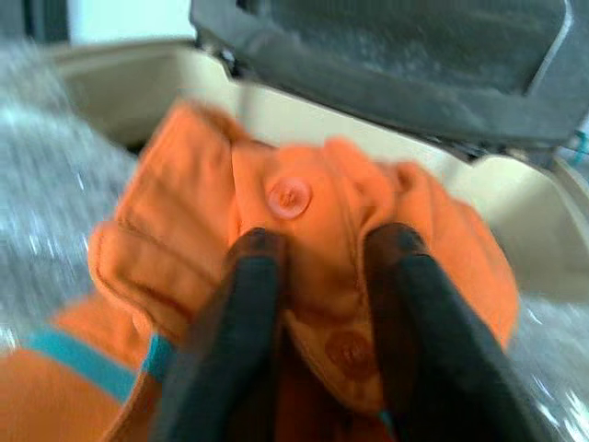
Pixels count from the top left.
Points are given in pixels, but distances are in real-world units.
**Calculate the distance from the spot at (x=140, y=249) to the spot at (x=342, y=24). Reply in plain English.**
Around 336 mm.

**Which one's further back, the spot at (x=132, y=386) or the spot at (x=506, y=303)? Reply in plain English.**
The farther one is the spot at (x=506, y=303).

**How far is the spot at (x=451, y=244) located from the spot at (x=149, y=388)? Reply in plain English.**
I get 82 mm.

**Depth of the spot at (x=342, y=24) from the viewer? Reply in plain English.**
Around 357 mm.

